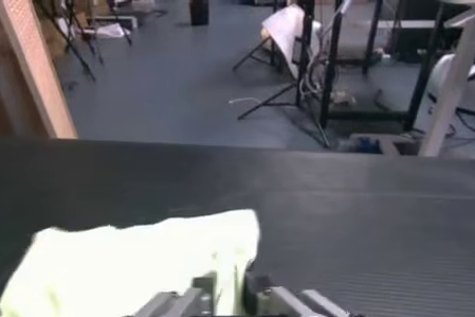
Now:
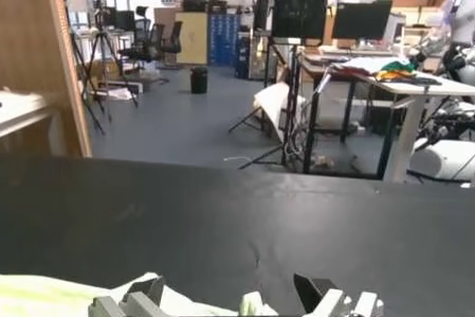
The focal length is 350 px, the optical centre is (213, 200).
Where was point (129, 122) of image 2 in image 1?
[122, 63]
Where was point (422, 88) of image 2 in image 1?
out of view
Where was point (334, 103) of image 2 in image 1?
[355, 27]
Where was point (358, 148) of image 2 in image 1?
[382, 81]
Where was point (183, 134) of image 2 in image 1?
[183, 74]
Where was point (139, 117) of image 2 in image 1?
[133, 56]
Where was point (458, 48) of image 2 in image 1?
out of view
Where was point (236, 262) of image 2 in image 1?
out of view
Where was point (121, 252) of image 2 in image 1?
out of view
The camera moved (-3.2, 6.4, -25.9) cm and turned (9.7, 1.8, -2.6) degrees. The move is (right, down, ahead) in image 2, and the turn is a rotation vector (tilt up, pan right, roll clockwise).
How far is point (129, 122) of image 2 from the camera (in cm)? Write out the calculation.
Match in image 1: (122, 63)
Lens distortion: small
Without the rotation = (122, 63) rotated by (-9.7, -1.8, 2.6) degrees = (120, 123)
Shift in x = 120 - 129 = -9 px, too small to triangulate
Depth by eye: about 374.6 cm
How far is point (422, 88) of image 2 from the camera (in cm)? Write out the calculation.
Match in image 1: out of view, so can't triangulate
Depth by eye: about 130.8 cm
